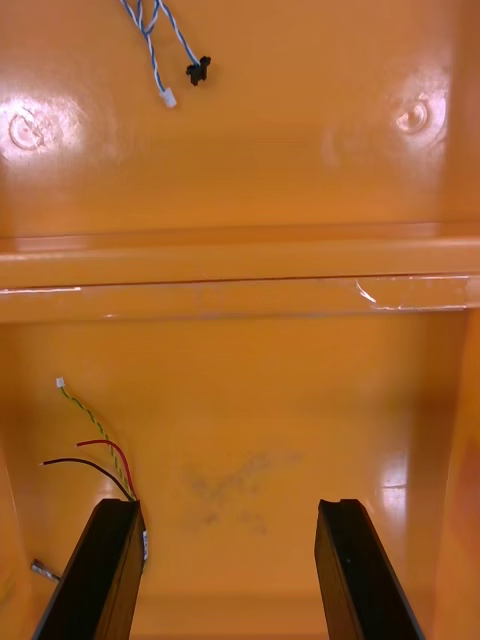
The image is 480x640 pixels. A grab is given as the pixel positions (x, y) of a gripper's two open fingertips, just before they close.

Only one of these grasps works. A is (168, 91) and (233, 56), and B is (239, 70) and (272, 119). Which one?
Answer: A

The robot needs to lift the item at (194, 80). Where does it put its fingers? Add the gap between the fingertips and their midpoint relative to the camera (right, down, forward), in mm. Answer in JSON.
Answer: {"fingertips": [[183, 48], [218, 99]], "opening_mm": 30, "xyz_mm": [-16, -128, 204]}

